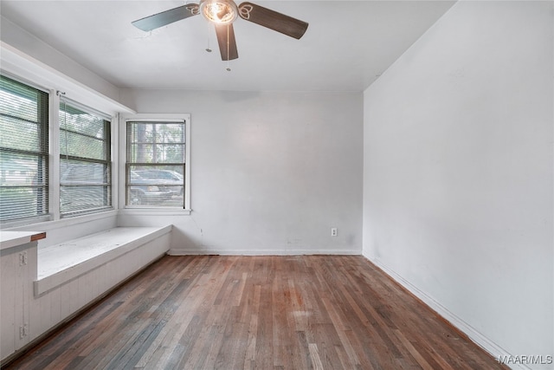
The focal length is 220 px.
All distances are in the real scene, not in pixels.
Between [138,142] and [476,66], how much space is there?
164 inches

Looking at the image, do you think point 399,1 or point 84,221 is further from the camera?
point 84,221

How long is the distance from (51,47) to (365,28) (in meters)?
3.29

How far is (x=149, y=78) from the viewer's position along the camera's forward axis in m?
3.12

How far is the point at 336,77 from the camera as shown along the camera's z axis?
3.05 meters

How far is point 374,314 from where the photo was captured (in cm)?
198

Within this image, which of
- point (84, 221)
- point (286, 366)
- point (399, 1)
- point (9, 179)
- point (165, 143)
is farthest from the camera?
point (165, 143)

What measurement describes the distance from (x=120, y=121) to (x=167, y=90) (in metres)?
0.88

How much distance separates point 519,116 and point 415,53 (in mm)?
1362

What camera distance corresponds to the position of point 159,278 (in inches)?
106

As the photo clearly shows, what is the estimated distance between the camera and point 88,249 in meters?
2.29

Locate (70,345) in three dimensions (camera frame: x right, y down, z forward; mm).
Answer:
(-1497, 1161, 1594)

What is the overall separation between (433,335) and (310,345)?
0.98m

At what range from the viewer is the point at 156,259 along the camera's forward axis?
323 centimetres

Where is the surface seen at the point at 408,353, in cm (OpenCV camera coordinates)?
(91, 117, 153)

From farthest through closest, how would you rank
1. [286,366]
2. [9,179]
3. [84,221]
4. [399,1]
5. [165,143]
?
[165,143], [84,221], [9,179], [399,1], [286,366]

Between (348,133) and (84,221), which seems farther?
(348,133)

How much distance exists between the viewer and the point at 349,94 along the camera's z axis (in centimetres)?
356

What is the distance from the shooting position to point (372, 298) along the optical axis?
227 centimetres

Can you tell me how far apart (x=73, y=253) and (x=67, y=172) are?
1.13 meters

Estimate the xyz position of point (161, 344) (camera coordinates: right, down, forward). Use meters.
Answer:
(-0.84, 1.16, 1.60)

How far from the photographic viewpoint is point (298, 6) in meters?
1.80

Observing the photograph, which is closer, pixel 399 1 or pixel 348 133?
pixel 399 1
